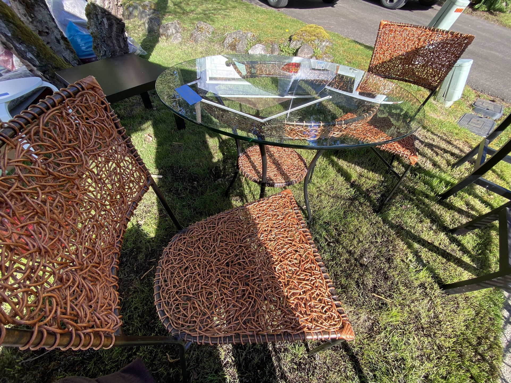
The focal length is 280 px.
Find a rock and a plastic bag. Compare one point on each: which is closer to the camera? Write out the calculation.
Rock: pixel (311, 38), depth ≈ 321.6 cm
Plastic bag: pixel (79, 41), depth ≈ 263.2 cm
Compare the depths: 263.2 < 321.6
Closer to the camera: plastic bag
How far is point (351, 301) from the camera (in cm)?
137.6
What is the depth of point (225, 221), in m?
1.190
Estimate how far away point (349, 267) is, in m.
1.478
